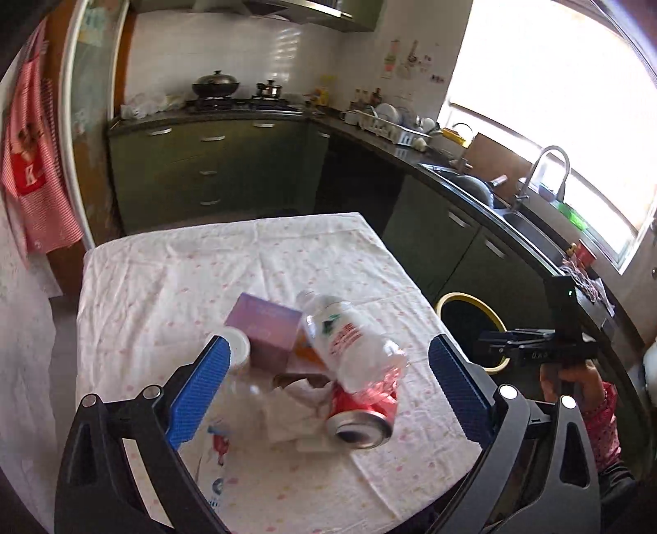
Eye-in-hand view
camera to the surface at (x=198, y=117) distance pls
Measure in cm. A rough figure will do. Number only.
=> 111
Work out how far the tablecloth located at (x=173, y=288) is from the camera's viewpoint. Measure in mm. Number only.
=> 358
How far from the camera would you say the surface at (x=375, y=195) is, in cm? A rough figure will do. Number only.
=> 120
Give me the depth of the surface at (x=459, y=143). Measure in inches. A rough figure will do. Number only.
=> 48
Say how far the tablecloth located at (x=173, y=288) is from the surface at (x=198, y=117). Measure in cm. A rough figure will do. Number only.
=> 126
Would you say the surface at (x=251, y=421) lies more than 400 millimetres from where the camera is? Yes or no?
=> no
